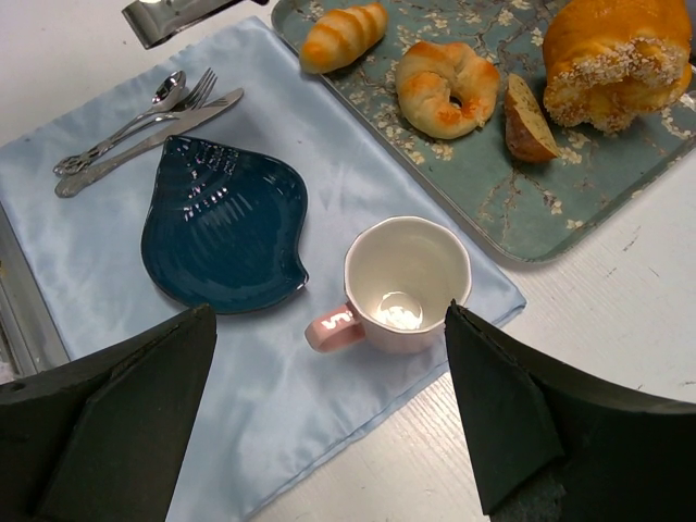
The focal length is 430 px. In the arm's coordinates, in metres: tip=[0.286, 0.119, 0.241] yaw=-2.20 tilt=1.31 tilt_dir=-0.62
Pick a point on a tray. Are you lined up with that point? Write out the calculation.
Tray: pixel (533, 211)
Where the gripper would land if lowered straight down: (349, 398)
Offset right in the picture ≈ 0.175 m
Offset up in the picture ≈ 0.172 m
Picture right, in the arm's axes = (cos(yaw), sin(yaw)) = (cos(-2.20), sin(-2.20)) = (-0.589, -0.808)
Picture up, in the arm's axes = (-sin(yaw), cos(yaw)) = (0.808, -0.589)
Move = offset right × picture right + offset up × picture up = 0.175 × (-0.589, -0.808) + 0.172 × (0.808, -0.589) = (0.036, -0.243) m
Target = tip + move = (0.286, 0.119) + (0.036, -0.243) = (0.322, -0.124) m
Length of the move = √(0.036² + (-0.243)²) = 0.246 m
Lined up (within 0.02 m)? 0.246 ≥ 0.02, so no
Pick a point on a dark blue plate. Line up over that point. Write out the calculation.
Dark blue plate: pixel (228, 207)
Where the gripper would land if lowered straight down: (349, 398)
Offset right in the picture ≈ -0.118 m
Offset up in the picture ≈ 0.175 m
Picture right, in the arm's axes = (cos(yaw), sin(yaw)) = (cos(-2.20), sin(-2.20)) = (-0.589, -0.808)
Picture up, in the arm's axes = (-sin(yaw), cos(yaw)) = (0.808, -0.589)
Move = offset right × picture right + offset up × picture up = -0.118 × (-0.589, -0.808) + 0.175 × (0.808, -0.589) = (0.211, -0.008) m
Target = tip + move = (0.286, 0.119) + (0.211, -0.008) = (0.497, 0.111) m
Length of the move = √(0.211² + (-0.008)²) = 0.211 m
Lined up to begin with (within 0.02 m)? 0.211 ≥ 0.02, so no
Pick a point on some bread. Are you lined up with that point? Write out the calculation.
Bread: pixel (344, 33)
Where the gripper would land if lowered straight down: (349, 398)
Offset right in the picture ≈ -0.006 m
Offset up in the picture ≈ 0.369 m
Picture right, in the arm's axes = (cos(yaw), sin(yaw)) = (cos(-2.20), sin(-2.20)) = (-0.589, -0.808)
Picture up, in the arm's axes = (-sin(yaw), cos(yaw)) = (0.808, -0.589)
Move = offset right × picture right + offset up × picture up = -0.006 × (-0.589, -0.808) + 0.369 × (0.808, -0.589) = (0.302, -0.212) m
Target = tip + move = (0.286, 0.119) + (0.302, -0.212) = (0.588, -0.093) m
Length of the move = √(0.302² + (-0.212)²) = 0.369 m
Lined up (within 0.02 m)? 0.369 ≥ 0.02, so no
